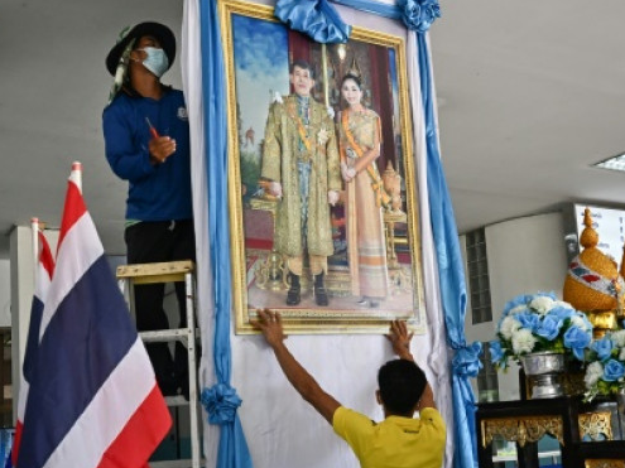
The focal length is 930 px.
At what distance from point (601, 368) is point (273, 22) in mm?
1962

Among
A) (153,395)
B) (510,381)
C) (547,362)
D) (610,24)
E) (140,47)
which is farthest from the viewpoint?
(510,381)

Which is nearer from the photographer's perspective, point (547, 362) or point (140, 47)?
point (547, 362)

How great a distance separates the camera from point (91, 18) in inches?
204

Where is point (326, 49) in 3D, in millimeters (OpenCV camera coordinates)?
(63, -806, 4106)

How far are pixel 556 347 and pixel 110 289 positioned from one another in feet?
5.48

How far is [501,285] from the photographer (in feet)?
35.6

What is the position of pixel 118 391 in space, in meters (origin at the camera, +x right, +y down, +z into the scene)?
(-0.60, 0.49, 2.90)

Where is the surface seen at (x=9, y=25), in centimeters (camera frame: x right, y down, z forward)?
(-165, -114, 526)

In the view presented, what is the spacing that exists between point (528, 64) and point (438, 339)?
2796mm

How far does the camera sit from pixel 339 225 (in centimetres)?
393

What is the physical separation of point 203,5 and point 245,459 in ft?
5.85

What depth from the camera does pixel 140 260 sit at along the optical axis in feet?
13.1

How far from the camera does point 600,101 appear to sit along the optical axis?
22.7ft

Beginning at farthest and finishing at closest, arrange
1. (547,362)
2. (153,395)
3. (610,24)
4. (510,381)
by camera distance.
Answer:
(510,381), (610,24), (547,362), (153,395)

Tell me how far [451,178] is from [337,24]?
16.5 ft

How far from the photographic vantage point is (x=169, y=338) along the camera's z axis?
357 centimetres

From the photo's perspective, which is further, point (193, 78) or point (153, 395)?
point (193, 78)

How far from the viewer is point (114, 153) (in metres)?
3.96

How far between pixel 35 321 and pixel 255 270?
32.9 inches

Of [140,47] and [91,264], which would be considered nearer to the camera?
[91,264]

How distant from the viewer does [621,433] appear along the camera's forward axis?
3.51 meters

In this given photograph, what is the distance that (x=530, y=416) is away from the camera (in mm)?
3398
